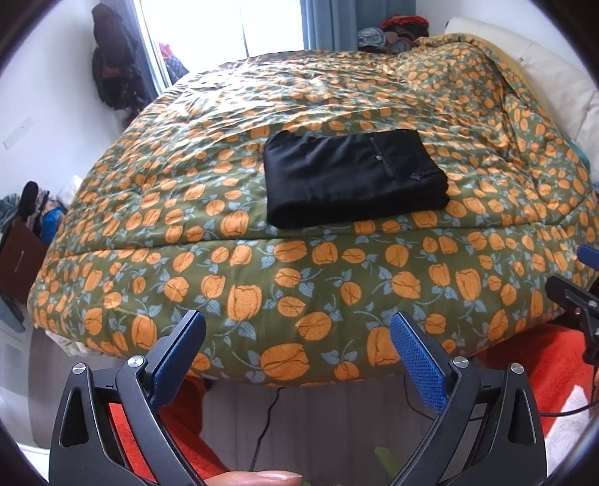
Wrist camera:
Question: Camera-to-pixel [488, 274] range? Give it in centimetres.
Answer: 26.0

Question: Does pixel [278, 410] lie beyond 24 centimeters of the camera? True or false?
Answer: True.

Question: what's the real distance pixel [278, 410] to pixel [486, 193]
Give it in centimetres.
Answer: 78.7

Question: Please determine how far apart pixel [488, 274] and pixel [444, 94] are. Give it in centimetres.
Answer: 85.6

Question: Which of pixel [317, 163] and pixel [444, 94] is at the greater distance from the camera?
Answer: pixel [444, 94]

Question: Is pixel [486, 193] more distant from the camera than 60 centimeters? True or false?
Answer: False.

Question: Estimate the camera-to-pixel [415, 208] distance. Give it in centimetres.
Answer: 34.1

